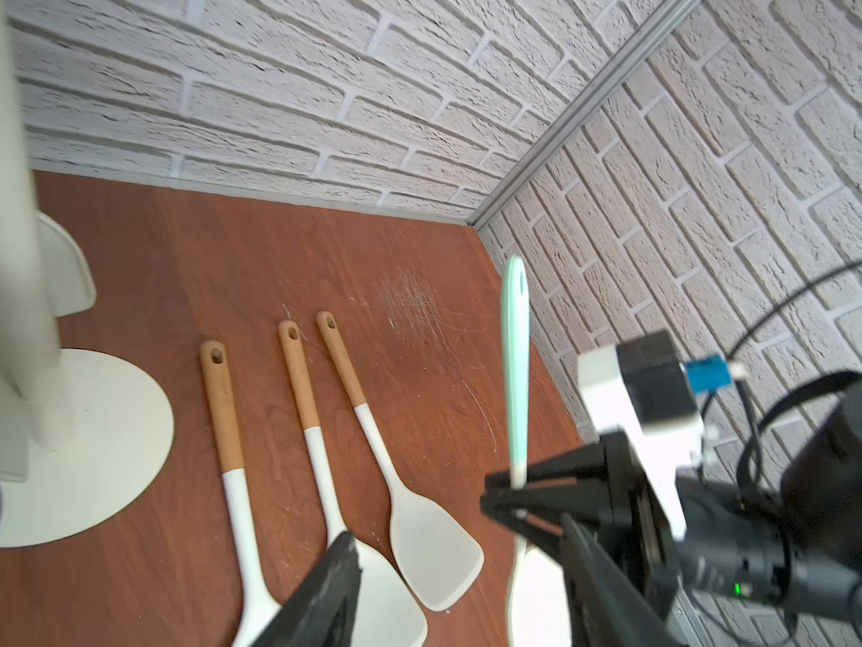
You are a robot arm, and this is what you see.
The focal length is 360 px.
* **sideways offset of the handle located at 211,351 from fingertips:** Left by 0.25 m.
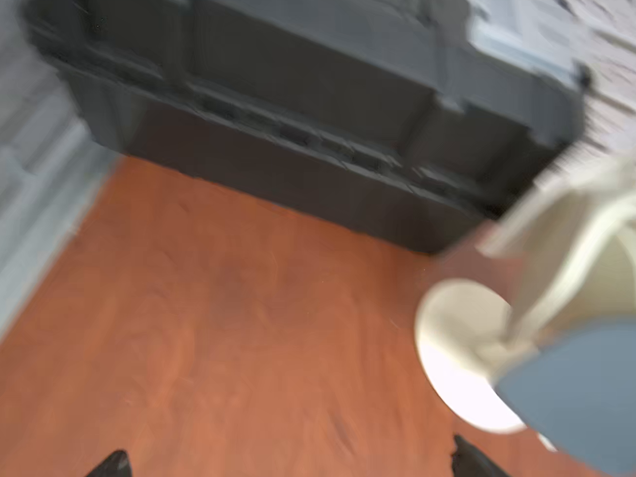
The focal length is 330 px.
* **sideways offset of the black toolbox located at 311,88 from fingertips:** Right by 0.01 m.
